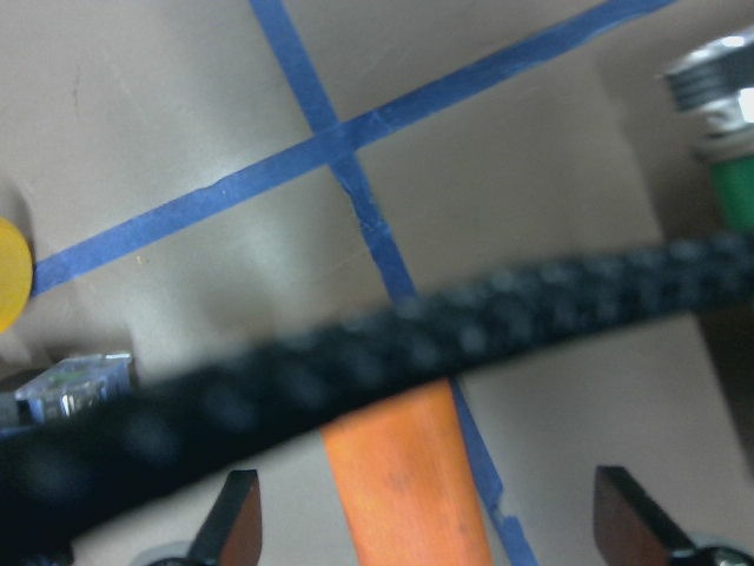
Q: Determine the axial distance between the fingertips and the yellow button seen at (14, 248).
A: 0.026 m.
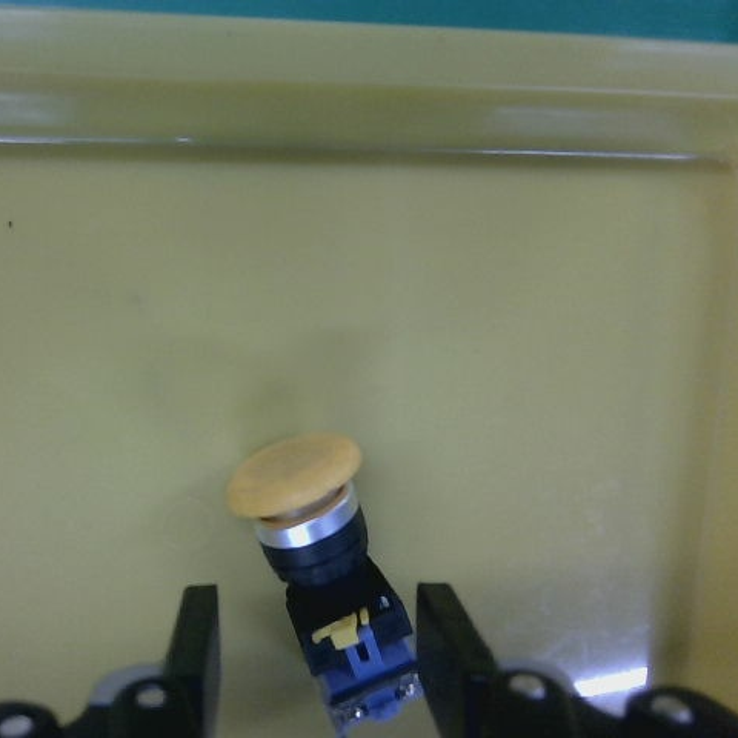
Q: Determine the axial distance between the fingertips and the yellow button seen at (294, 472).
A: 0.030 m.
